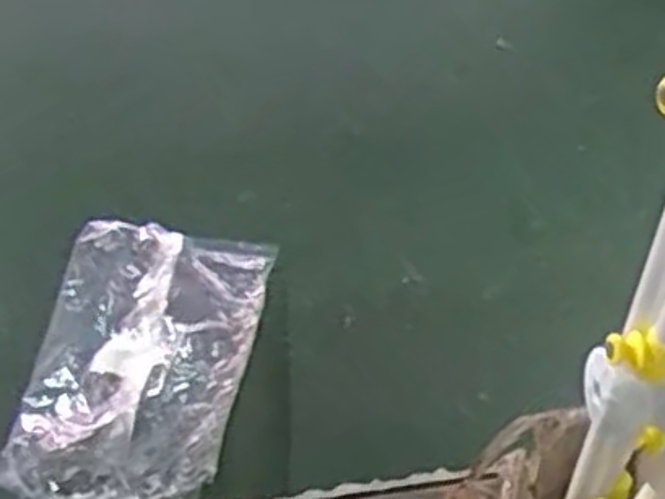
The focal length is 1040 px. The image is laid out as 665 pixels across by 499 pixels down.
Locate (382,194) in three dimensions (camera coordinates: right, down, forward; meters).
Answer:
(0.050, -0.055, 1.021)

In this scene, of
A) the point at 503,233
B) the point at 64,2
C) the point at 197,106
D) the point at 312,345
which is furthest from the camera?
the point at 197,106

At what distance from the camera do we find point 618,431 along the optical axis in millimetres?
577

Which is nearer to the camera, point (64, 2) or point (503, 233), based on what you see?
point (503, 233)

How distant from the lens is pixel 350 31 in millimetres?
1794

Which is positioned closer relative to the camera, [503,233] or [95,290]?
[95,290]

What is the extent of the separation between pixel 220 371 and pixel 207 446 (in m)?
0.08

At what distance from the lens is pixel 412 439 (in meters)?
0.81

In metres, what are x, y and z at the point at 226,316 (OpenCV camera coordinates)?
(-0.088, 0.055, 0.862)

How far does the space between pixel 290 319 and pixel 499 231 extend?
23.8 centimetres

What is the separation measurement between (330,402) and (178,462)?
5.47 inches

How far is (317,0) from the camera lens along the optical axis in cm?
171.3

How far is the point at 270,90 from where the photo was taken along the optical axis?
6.131ft

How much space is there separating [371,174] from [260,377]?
29.2cm

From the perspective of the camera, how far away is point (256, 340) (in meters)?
0.86

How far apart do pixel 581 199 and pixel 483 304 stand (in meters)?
0.18

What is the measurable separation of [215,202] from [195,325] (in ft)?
0.58

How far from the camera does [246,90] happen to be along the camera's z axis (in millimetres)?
1860

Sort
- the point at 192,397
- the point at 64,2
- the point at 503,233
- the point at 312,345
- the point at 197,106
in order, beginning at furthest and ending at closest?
the point at 197,106 > the point at 64,2 > the point at 503,233 > the point at 312,345 > the point at 192,397

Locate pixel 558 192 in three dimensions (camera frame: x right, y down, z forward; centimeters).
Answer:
(22.3, -5.6, 102.8)

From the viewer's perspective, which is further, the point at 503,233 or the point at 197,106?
the point at 197,106

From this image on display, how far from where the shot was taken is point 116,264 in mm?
857

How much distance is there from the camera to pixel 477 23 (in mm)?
1825
